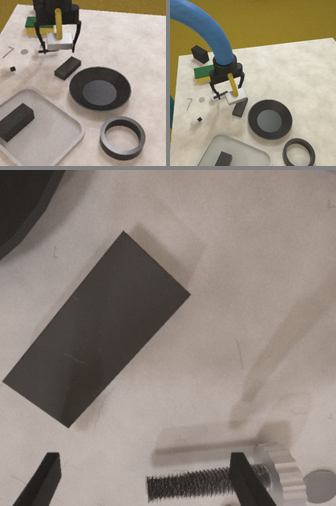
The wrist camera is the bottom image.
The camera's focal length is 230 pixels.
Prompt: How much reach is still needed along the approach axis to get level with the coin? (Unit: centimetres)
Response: around 2.1 cm

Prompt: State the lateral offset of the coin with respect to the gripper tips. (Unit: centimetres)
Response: right 9.9 cm

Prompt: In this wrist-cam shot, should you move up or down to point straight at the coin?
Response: down

